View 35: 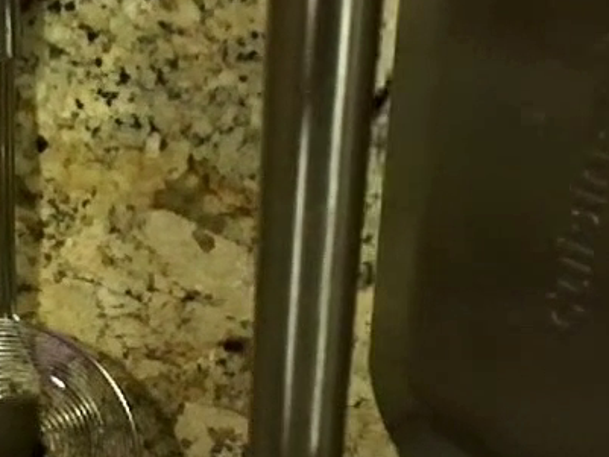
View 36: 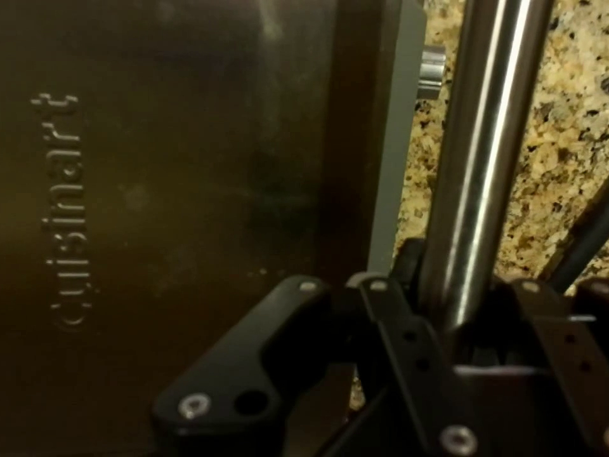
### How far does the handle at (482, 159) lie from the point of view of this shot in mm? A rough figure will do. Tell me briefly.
Maybe 114 mm.

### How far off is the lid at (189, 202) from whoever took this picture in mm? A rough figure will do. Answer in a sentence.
The camera is 164 mm from the lid at (189, 202).

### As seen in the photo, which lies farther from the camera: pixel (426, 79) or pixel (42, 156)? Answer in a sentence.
My answer is pixel (426, 79).

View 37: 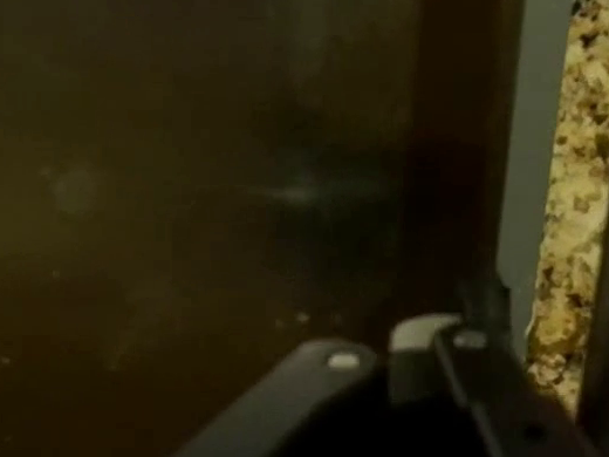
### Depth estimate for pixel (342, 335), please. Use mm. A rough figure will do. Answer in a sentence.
Pixel (342, 335) sits about 182 mm away.

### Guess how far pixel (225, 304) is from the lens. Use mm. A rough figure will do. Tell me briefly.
Depth: 175 mm.

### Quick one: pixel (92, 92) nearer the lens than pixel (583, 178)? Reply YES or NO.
YES

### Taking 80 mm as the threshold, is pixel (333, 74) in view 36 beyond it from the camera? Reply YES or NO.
YES

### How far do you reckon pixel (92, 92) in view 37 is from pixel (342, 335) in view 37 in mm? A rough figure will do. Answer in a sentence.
That's roughly 69 mm.

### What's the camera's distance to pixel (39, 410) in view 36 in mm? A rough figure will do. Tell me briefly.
Roughly 185 mm from the viewpoint.

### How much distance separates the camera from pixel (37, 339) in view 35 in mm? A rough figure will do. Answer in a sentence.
It's 535 mm away.

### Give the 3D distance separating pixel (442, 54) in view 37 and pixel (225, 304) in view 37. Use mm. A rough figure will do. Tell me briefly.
Just about 66 mm.

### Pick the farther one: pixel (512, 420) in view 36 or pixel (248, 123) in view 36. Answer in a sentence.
Pixel (248, 123) in view 36 is further.

